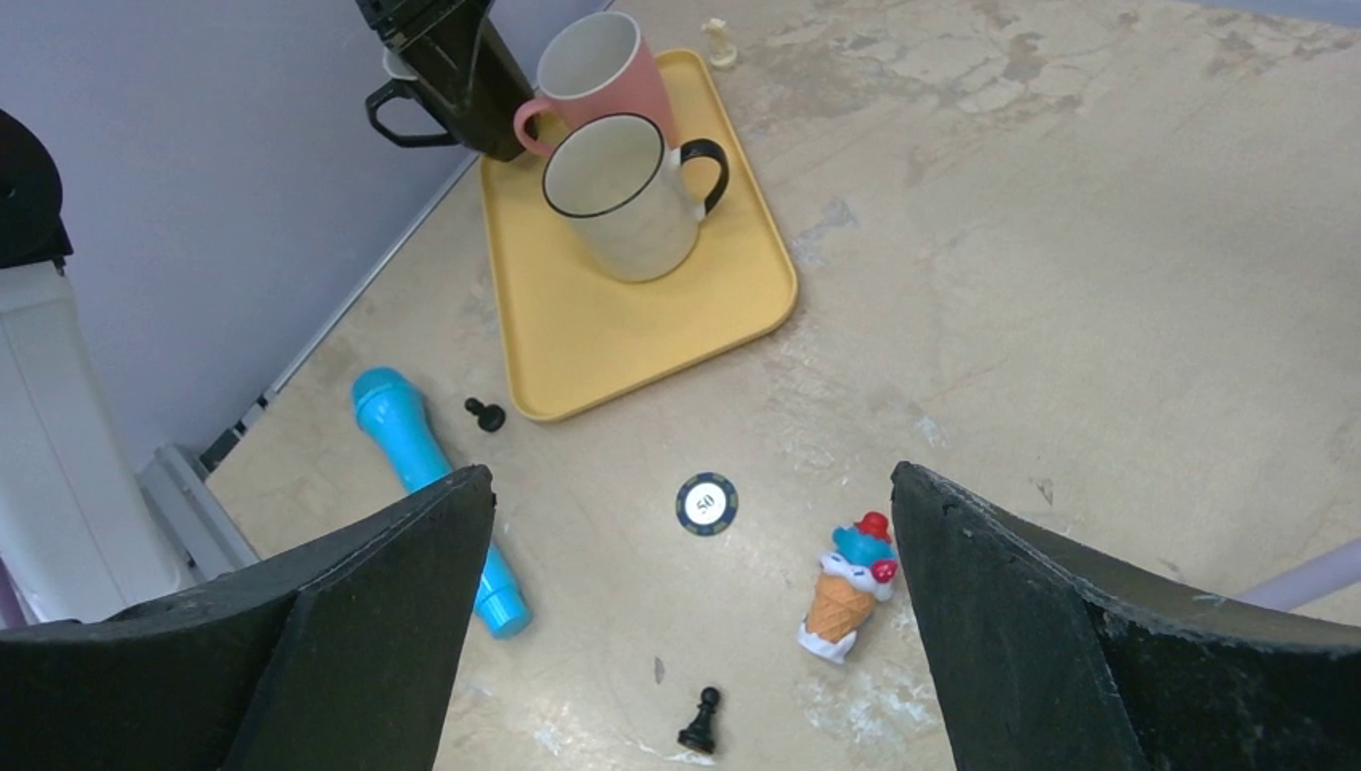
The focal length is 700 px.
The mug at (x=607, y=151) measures 111 mm across.
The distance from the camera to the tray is 513 mm.
